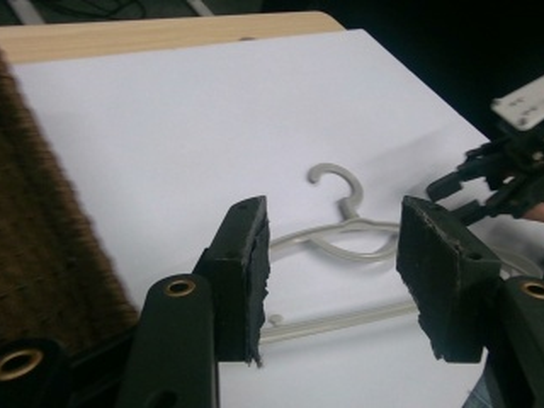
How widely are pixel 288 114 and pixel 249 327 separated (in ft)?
1.349

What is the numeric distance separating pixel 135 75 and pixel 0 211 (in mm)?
207

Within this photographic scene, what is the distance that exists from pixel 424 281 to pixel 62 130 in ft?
1.187

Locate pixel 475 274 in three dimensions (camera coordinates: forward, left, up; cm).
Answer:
(6.9, -4.0, -1.4)

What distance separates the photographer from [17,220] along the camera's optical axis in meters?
0.285

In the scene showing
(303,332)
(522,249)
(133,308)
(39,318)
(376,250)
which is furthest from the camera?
(522,249)

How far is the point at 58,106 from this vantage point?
0.368m

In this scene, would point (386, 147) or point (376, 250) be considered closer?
point (376, 250)

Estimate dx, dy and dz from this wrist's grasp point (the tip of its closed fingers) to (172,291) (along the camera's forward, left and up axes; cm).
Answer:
(-4.1, 3.8, -0.9)

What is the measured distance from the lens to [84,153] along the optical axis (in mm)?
345

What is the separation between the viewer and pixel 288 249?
1.136ft

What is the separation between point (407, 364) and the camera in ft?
1.015

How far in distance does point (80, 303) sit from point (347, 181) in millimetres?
287

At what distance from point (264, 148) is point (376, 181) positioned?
0.141 m

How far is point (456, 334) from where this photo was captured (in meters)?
0.073

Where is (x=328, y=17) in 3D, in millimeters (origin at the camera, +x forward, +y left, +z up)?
(713, -112, 365)

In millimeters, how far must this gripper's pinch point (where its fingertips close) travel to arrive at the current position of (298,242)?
238

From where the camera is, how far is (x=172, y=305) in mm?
67

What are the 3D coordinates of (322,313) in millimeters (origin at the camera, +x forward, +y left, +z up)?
(317, -44, -95)

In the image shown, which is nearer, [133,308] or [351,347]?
[133,308]

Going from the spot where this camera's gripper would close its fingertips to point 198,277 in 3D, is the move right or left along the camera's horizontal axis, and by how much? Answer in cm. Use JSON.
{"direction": "left", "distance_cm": 3.3}

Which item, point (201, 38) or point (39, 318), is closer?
point (39, 318)

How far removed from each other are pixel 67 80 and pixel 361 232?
33.8 cm

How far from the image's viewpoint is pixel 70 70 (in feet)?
1.310

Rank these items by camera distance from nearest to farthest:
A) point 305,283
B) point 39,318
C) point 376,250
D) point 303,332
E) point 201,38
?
point 39,318, point 303,332, point 305,283, point 376,250, point 201,38

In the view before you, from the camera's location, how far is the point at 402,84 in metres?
0.597

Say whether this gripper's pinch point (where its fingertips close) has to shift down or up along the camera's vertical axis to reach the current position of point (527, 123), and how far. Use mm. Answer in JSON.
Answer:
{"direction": "up", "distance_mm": 82}
